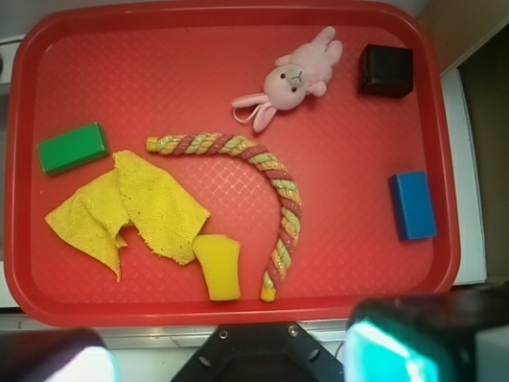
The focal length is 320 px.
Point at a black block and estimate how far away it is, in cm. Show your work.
Position in the image: (384, 70)
Endpoints: (358, 69), (413, 74)
Span in the image = sqrt((413 - 358)^2 + (74 - 69)^2) = 55 px
Real span ≈ 5.0 cm
Depth = focal length * real span / span in the image = 320 * 5.0 / 55 = 29.1 cm
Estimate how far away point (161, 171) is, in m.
0.273
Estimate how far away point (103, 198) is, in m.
0.266
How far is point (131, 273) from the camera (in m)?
0.278
